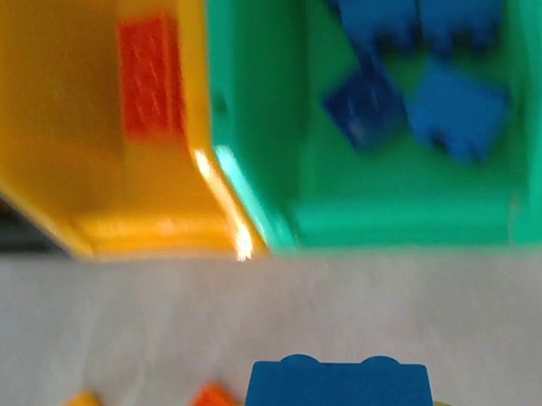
Estimate the distance from the camera to the yellow-orange bin located at [108, 194]. Use centimetres. 25.5 cm
would the blue brick located at [366, 106] be more than 1 cm across Yep
Find the distance between the blue brick located at [366, 106] and the camera. Use centimetres. 19.8 cm
